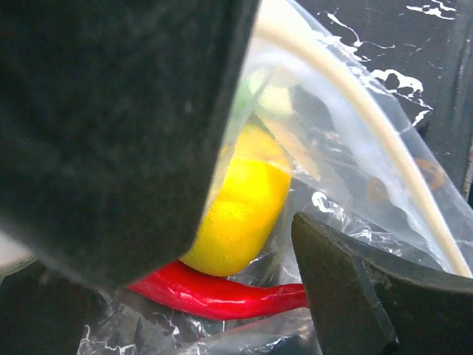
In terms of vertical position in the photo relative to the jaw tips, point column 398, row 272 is further down.
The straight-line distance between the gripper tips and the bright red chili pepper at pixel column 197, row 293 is 4 cm.
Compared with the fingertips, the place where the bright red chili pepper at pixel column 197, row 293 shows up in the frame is lower.
